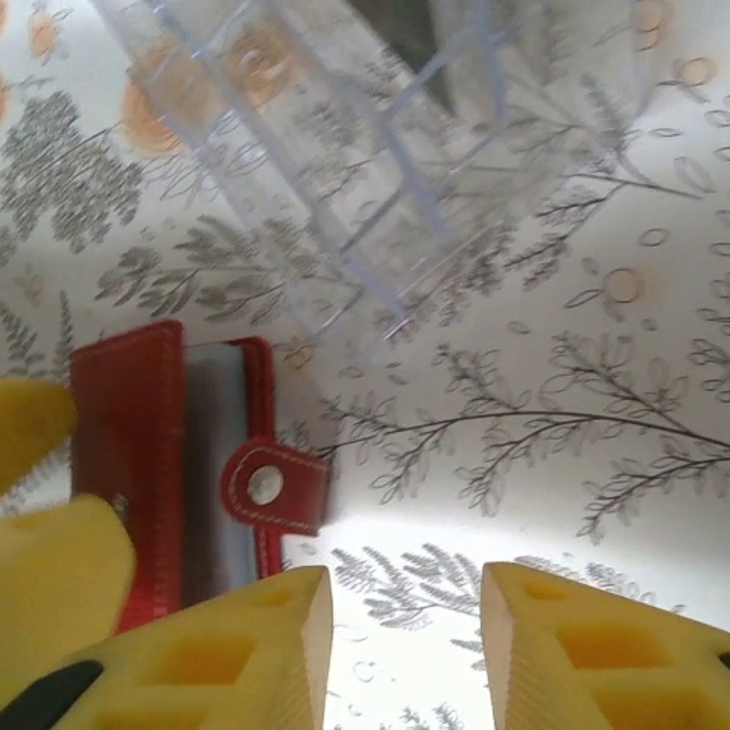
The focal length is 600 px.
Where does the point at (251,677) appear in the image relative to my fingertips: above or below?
Below.
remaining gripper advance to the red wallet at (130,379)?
0.083 m.
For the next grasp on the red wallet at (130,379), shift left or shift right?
Left.
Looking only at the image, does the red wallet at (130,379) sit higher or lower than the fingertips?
Higher.
